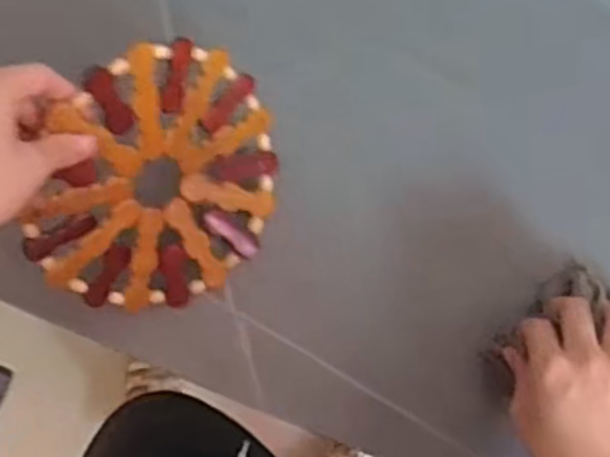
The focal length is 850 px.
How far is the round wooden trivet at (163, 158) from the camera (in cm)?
48.9
